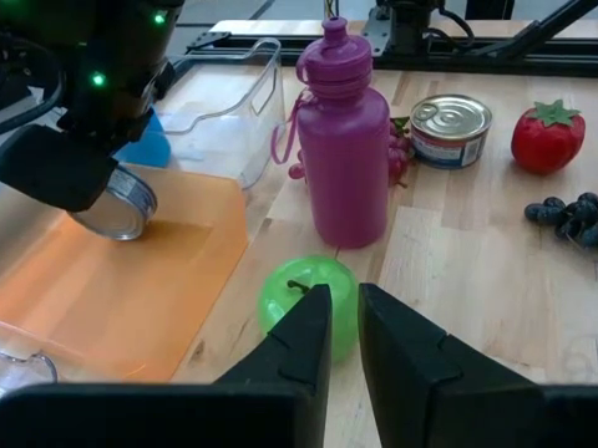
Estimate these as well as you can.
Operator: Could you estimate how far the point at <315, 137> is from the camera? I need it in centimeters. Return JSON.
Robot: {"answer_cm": 29.9}
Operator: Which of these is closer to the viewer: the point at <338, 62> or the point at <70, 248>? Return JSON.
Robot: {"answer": "point at <338, 62>"}
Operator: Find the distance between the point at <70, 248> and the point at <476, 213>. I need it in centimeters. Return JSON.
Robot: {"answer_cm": 42.6}
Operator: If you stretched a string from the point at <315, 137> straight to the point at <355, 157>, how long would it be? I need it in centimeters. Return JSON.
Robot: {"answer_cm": 3.4}
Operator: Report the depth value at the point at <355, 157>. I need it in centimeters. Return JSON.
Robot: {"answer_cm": 30.4}
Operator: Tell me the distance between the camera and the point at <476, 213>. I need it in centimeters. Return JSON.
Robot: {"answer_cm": 39.2}
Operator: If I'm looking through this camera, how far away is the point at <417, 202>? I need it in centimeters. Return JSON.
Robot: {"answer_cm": 41.4}
